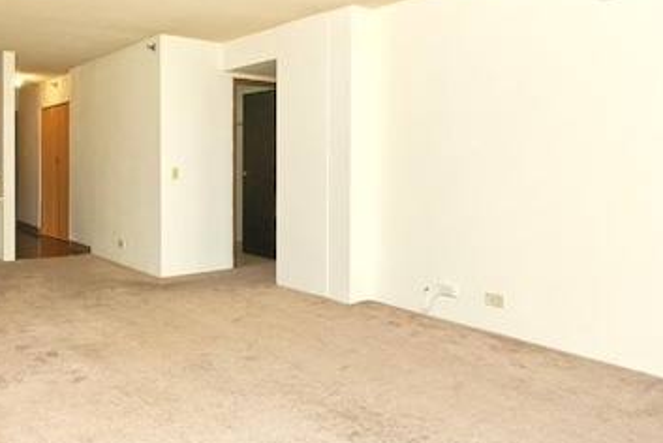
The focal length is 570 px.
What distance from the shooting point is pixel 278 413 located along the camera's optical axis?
107 inches

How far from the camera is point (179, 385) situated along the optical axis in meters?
2.95

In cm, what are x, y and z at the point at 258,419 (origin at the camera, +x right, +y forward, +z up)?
(-35, 265, -88)

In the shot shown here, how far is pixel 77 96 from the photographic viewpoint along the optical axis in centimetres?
690

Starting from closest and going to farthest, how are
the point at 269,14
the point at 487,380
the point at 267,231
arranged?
the point at 487,380, the point at 269,14, the point at 267,231

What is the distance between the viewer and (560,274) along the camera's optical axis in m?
3.86

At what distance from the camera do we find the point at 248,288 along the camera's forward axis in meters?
5.24

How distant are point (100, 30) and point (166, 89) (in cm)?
84

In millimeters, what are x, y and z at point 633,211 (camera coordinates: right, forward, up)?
(1635, 3537, 80)

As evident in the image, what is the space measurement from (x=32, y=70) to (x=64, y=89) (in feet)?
1.58

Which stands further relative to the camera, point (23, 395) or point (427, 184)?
point (427, 184)

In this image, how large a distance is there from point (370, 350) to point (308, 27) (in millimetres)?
2757

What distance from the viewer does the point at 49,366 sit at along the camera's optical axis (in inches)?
121

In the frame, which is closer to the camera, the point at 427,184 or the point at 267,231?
the point at 427,184

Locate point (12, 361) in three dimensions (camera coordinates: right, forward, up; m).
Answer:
(-1.84, 3.13, -0.81)

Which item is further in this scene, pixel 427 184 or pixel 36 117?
pixel 36 117

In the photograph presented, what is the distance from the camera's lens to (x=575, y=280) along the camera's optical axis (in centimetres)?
380

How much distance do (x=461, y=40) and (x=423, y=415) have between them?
2.61m

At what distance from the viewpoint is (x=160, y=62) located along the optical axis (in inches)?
211

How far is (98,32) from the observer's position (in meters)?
5.13

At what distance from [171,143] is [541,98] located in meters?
3.38

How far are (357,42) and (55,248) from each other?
192 inches

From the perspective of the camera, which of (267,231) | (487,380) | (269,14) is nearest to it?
(487,380)
